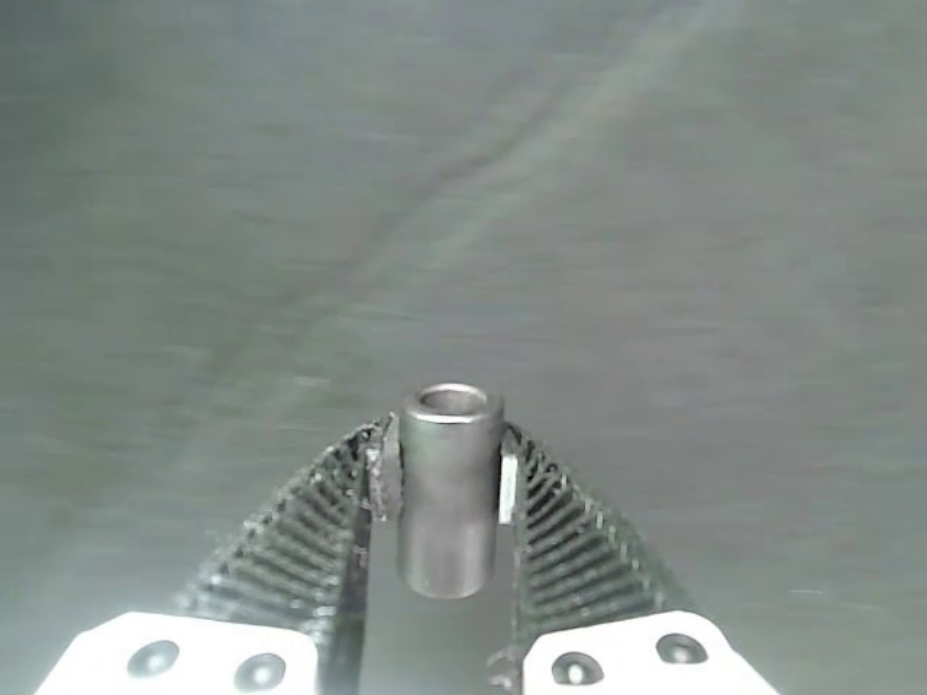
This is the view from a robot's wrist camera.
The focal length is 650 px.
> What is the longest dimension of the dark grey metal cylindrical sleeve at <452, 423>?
4.3 cm
